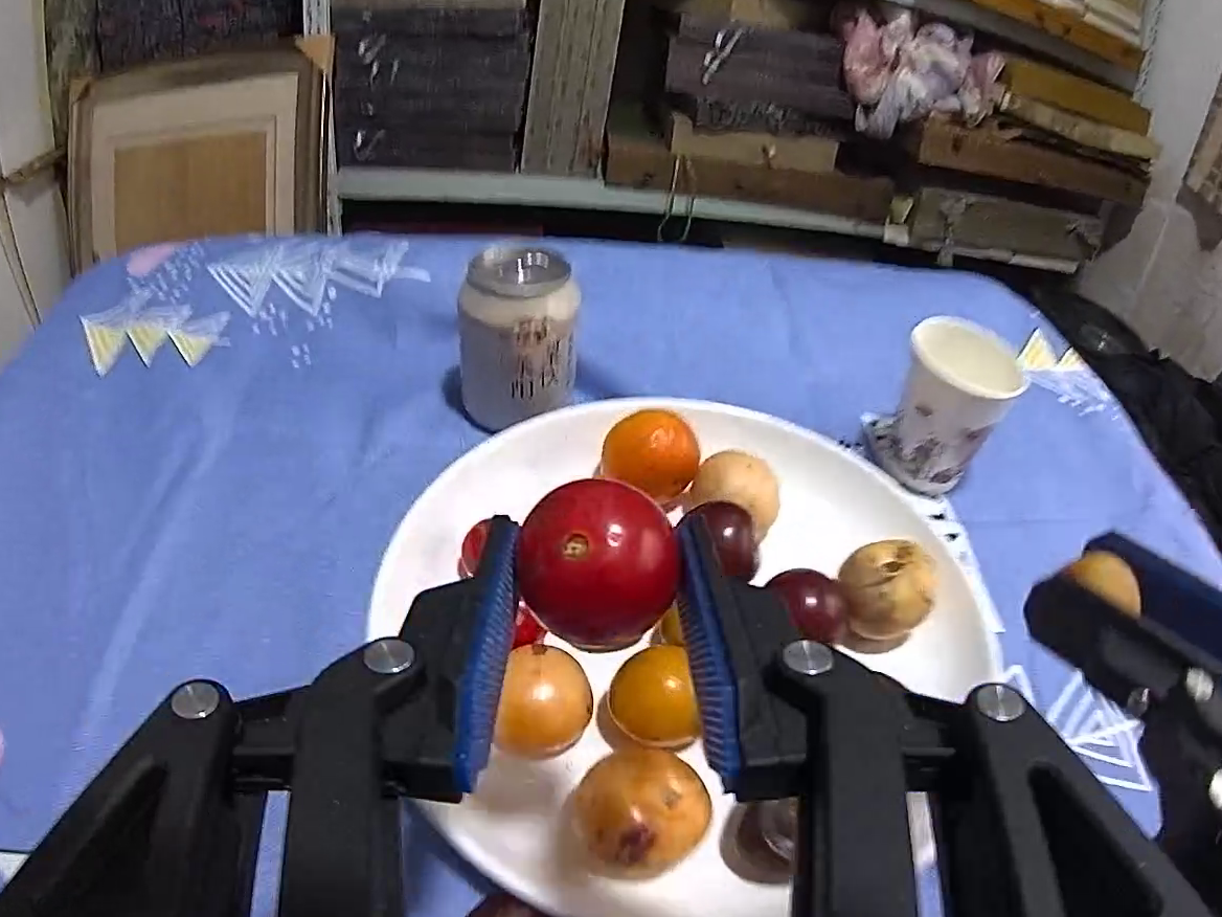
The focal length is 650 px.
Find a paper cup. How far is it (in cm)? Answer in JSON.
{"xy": [921, 461], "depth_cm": 33.1}
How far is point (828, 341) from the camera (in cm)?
45.6
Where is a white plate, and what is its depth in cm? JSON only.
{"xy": [840, 502], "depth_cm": 30.6}
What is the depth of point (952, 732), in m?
0.065
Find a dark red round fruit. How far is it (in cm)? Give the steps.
Position in the image: (595, 545)
Edge pixels: (531, 510), (662, 613)
Size in the image = sqrt((662 - 531)**2 + (613 - 510)**2) = 167 px
Real size ~ 3.0 cm
Depth = focal length * real size / size in the image = 650 * 3.0 / 167 = 11.7 cm
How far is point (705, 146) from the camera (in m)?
1.203
